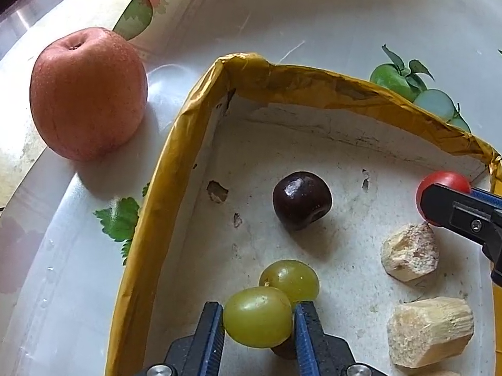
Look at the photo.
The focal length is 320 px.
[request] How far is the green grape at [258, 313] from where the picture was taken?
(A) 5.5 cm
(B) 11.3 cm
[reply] B
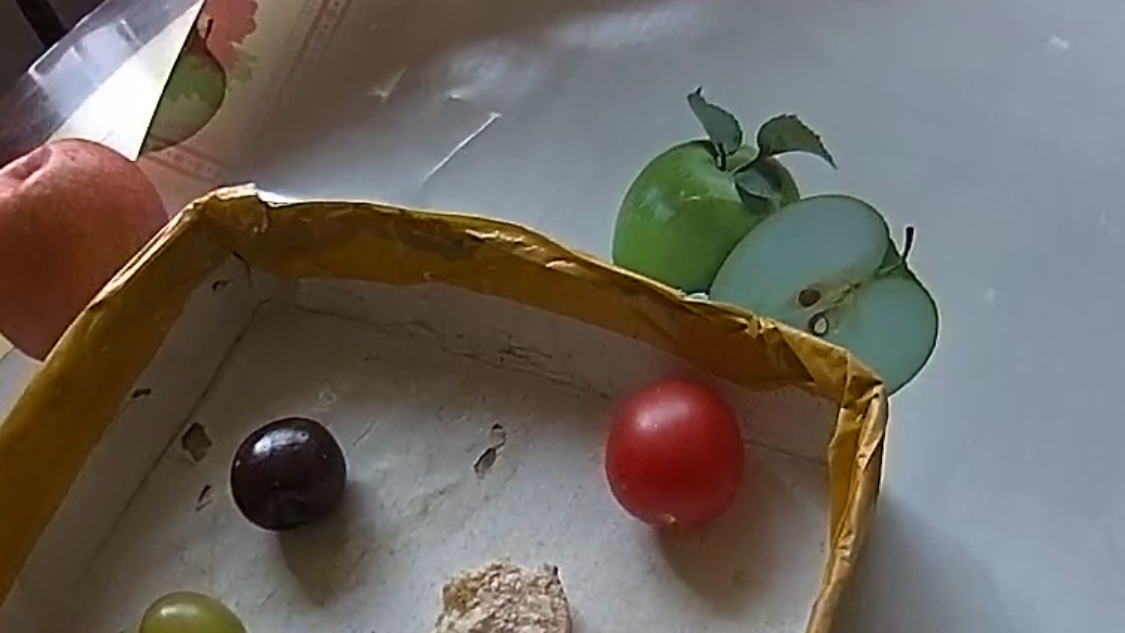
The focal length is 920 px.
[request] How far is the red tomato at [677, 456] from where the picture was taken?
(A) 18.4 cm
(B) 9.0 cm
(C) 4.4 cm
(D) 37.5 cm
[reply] A
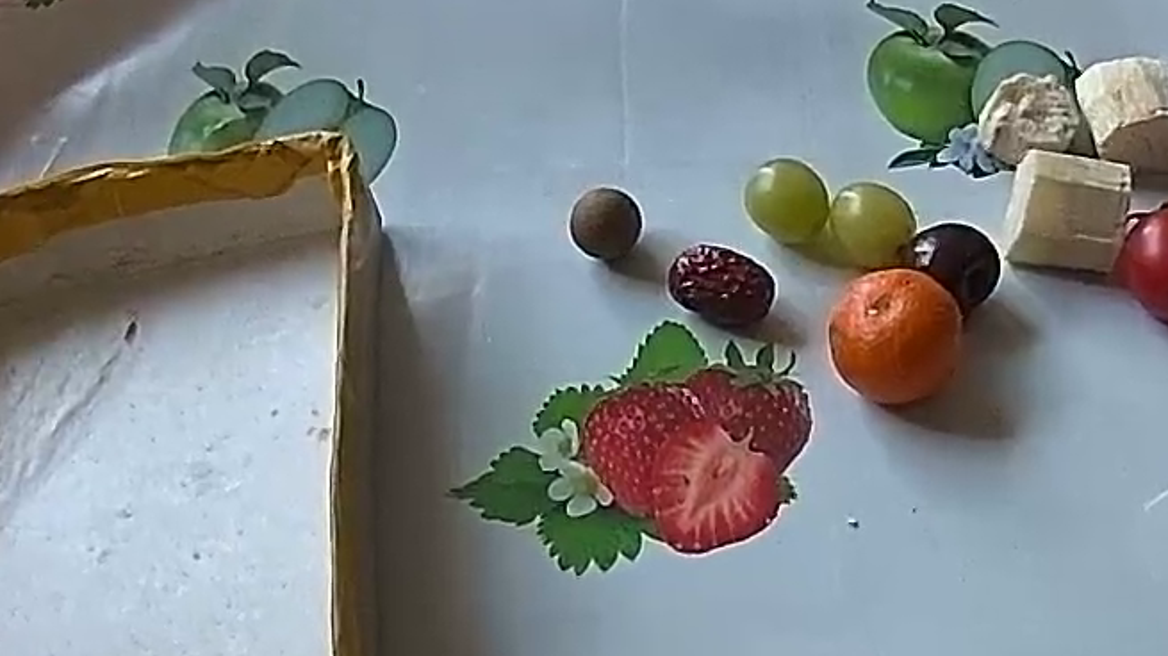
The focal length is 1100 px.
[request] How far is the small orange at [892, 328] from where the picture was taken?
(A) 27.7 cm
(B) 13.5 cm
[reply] A
